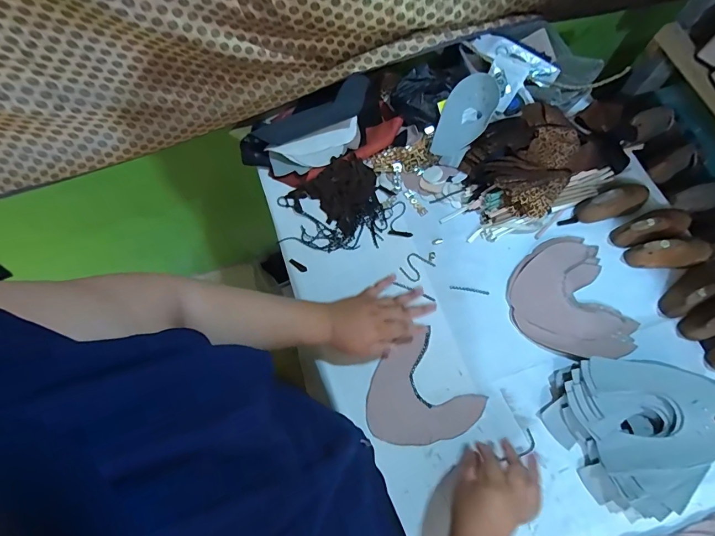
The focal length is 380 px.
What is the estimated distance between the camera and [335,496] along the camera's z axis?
0.932 ft

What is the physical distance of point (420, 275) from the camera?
663 millimetres

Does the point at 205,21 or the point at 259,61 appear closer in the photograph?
the point at 205,21

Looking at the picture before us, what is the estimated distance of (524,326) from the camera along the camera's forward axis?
632mm

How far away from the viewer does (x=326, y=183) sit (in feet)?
2.334

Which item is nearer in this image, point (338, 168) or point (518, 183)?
point (518, 183)

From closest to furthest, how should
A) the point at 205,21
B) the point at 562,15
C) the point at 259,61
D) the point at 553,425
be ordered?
1. the point at 553,425
2. the point at 205,21
3. the point at 259,61
4. the point at 562,15

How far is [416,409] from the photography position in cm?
70.8

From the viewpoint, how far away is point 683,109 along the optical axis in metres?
0.895

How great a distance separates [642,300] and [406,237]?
15.98 inches

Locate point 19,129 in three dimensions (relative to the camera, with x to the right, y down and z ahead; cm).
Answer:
(-63.7, -26.2, 72.1)

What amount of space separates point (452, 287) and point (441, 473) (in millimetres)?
288

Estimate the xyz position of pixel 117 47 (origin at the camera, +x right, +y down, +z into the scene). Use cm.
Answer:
(-40.9, -37.5, 65.3)

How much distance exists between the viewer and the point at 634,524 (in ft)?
1.741

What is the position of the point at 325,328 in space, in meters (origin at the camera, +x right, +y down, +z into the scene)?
(-0.045, 0.084, 0.532)

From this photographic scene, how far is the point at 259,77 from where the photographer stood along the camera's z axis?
78.8 centimetres

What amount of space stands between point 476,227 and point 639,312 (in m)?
0.297

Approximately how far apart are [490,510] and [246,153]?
680mm

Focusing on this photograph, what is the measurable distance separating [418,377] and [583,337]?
10.70 inches

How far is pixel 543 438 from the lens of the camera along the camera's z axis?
1.875 ft

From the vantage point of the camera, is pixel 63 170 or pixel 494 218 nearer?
pixel 494 218

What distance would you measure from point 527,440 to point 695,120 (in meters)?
0.852

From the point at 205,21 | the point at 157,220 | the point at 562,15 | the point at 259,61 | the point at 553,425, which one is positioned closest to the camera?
the point at 553,425
